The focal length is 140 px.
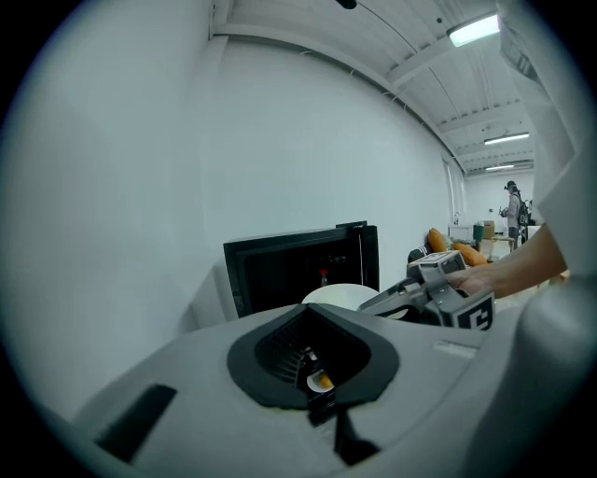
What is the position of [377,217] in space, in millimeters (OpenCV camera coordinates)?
(614, -165, 1050)

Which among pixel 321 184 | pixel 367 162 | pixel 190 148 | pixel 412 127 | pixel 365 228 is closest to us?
pixel 365 228

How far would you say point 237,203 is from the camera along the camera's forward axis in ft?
2.104

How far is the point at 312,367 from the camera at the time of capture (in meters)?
0.518

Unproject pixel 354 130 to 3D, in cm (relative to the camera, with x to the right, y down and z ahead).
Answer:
(42.9, -87.3, 94.4)

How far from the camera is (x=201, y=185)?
563mm

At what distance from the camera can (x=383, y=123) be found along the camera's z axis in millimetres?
1132

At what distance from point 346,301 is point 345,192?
0.807m

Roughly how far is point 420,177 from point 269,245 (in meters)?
2.138

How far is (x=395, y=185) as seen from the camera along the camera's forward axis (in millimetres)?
1164

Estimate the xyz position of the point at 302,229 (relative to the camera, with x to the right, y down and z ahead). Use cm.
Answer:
(0.9, -4.7, 78.8)

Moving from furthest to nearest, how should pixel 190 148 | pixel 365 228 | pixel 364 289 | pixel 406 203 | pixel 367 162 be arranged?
pixel 406 203, pixel 367 162, pixel 190 148, pixel 365 228, pixel 364 289

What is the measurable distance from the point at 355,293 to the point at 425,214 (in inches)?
79.53

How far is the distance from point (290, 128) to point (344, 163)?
0.433 metres

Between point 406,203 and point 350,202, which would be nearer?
point 350,202

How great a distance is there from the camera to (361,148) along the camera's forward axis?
0.972 m

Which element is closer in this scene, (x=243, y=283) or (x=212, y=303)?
(x=243, y=283)

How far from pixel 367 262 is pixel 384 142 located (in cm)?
138.7

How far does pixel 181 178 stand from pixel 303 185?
63.5 cm

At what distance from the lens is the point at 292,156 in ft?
2.458

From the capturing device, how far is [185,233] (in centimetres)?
53.6

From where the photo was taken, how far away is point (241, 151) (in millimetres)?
633

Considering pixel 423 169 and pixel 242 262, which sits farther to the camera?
pixel 423 169
